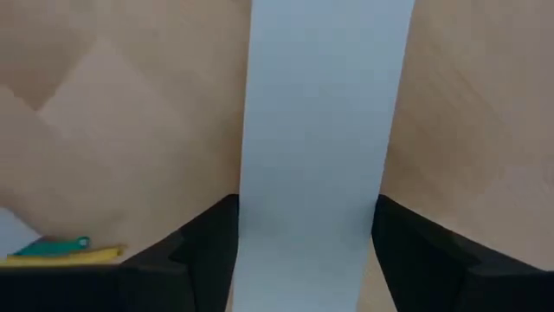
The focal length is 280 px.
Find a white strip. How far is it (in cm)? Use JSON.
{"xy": [327, 43], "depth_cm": 8.5}
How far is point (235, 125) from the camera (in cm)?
10.7
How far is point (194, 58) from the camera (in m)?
0.104
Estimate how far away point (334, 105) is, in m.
0.090
